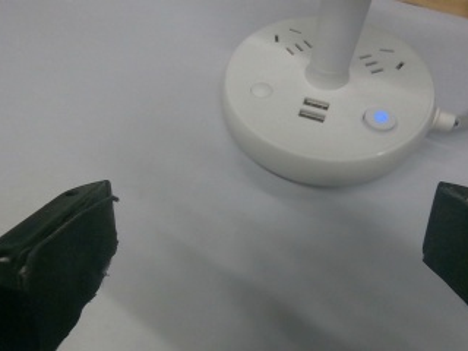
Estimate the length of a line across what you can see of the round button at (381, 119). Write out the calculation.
Real span ~ 1.5 cm
Opposite edges: (364, 119), (395, 119)
Apparent span = 395 - 364 = 31 px
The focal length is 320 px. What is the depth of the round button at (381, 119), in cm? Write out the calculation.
Depth = focal length * real span / apparent span = 320 * 1.5 / 31 = 15.5 cm
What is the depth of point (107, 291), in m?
0.152
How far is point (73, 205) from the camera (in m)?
0.072
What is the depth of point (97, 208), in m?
0.078
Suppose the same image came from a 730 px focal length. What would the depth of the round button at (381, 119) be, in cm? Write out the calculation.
Depth = focal length * real span / apparent span = 730 * 1.5 / 31 = 35.3 cm
